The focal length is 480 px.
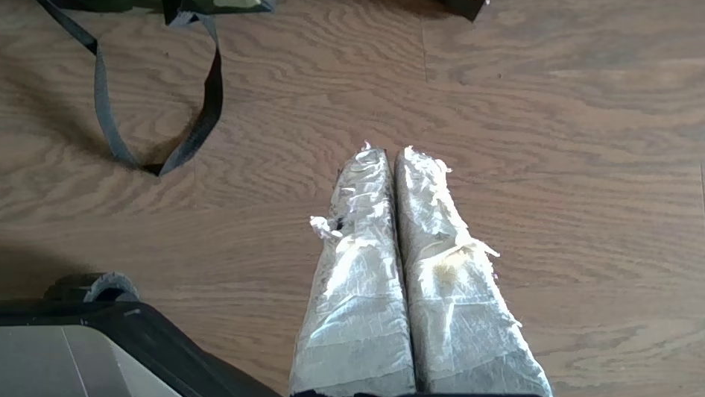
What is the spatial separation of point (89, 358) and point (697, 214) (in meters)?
0.650

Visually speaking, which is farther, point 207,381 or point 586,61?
point 586,61

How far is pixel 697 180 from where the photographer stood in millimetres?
566

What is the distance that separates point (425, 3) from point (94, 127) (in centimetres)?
44.8

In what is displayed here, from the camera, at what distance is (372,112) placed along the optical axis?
590 millimetres

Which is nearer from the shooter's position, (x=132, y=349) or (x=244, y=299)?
(x=132, y=349)

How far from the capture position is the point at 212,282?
601mm

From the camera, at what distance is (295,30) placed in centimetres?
59.6

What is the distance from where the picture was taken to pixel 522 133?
0.578 metres

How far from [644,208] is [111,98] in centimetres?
67.4

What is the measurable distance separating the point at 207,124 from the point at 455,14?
33.4 cm

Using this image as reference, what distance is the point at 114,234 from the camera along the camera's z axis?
0.608 m

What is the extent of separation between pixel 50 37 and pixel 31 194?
0.675 feet

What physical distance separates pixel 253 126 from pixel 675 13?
0.527 metres

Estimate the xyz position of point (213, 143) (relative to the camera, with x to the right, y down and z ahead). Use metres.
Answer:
(-0.176, -0.069, 0.601)

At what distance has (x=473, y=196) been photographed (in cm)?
58.2

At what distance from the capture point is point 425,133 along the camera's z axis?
1.920ft

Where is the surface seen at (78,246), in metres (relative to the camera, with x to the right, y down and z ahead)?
(-0.354, 0.062, 0.611)

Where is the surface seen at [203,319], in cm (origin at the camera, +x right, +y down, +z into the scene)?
(-19.0, 15.3, 60.2)

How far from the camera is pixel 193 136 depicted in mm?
596

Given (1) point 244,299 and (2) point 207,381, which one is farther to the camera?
(1) point 244,299
